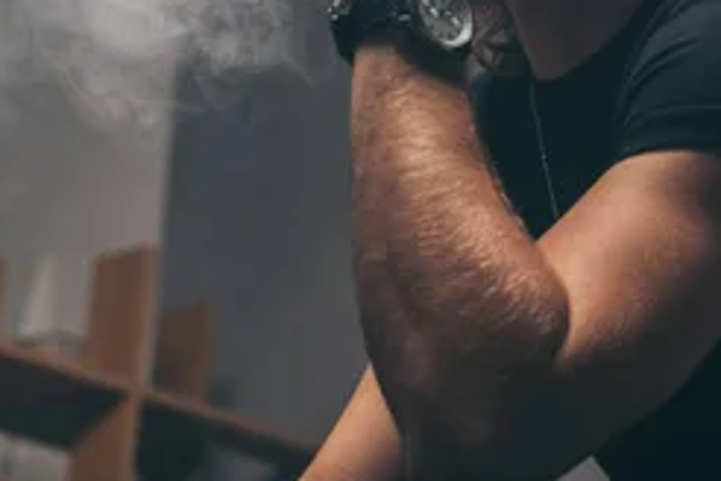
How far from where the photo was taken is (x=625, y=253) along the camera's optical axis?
108 cm

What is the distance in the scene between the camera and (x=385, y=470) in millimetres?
1440

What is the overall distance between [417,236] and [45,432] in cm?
212

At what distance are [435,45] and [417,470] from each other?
0.87 ft

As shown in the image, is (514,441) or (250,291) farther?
(250,291)

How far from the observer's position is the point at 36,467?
3323 millimetres

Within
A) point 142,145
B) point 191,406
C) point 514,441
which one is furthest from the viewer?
point 142,145

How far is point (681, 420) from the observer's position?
3.92 feet

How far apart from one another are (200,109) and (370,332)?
2.47m

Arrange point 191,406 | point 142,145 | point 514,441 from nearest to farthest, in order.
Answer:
point 514,441 → point 191,406 → point 142,145

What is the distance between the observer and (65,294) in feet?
11.6

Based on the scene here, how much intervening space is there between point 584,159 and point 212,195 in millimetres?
2112

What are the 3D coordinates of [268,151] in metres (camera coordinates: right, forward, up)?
(-0.16, 3.40, 0.15)

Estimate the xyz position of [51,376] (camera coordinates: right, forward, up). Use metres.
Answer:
(-0.44, 2.89, -0.19)

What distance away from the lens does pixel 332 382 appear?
3.19 m

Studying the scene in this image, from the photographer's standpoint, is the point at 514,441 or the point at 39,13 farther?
the point at 39,13

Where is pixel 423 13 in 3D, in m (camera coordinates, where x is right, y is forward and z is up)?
(0.04, 1.20, 0.14)

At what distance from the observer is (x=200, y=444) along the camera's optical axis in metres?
3.19

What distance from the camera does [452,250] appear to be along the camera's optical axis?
3.56 feet

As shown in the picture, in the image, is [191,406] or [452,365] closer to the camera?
[452,365]

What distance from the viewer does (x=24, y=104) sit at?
12.3ft

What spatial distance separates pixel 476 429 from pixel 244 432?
6.80 ft

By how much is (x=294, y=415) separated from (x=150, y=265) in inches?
13.6
